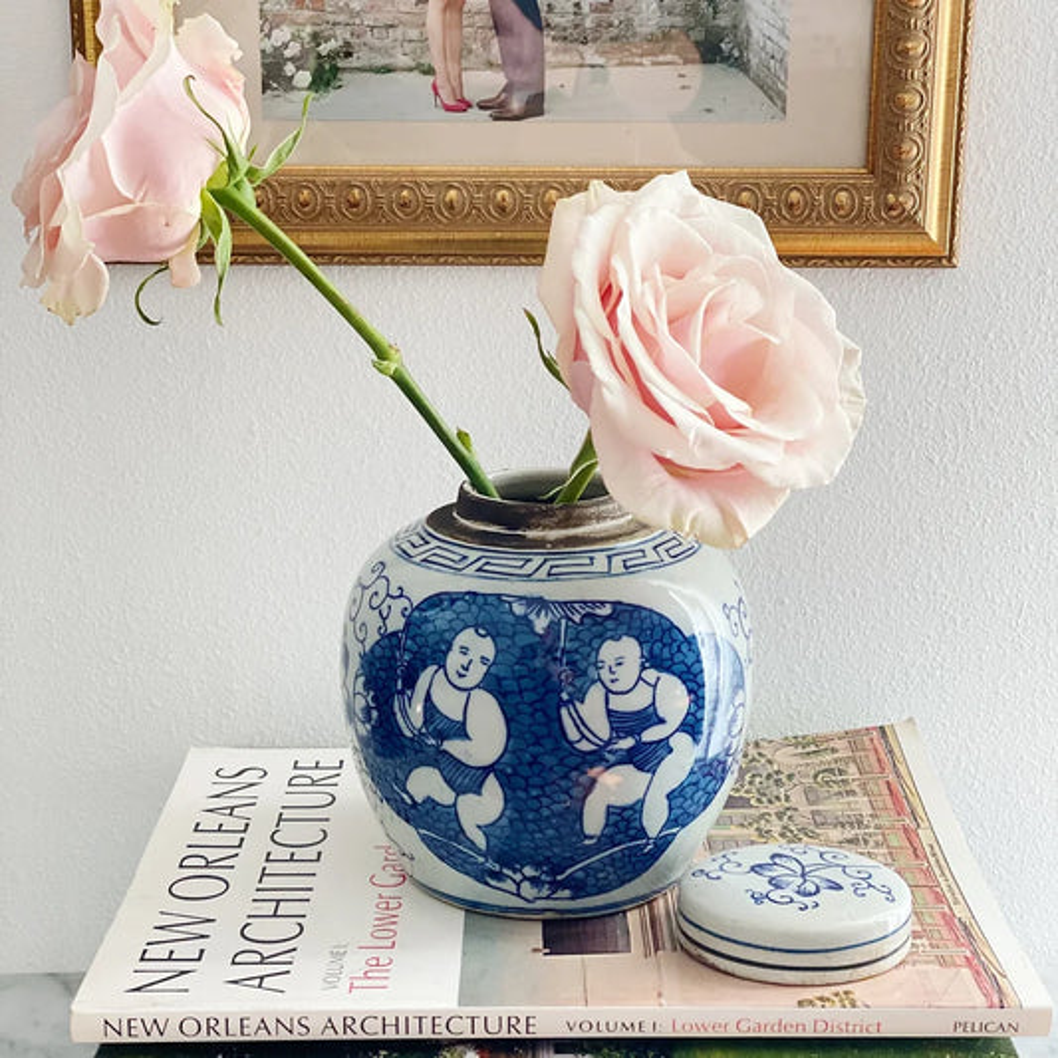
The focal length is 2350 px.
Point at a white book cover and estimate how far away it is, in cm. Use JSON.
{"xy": [429, 967], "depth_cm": 73.2}
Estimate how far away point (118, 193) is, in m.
0.695
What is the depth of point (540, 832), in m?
0.728
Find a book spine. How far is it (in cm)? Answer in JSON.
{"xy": [532, 1023], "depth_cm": 71.1}
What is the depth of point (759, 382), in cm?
68.9
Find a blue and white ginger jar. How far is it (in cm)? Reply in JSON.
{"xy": [546, 701], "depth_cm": 71.3}
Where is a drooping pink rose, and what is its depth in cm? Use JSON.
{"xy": [695, 356], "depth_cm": 67.3}
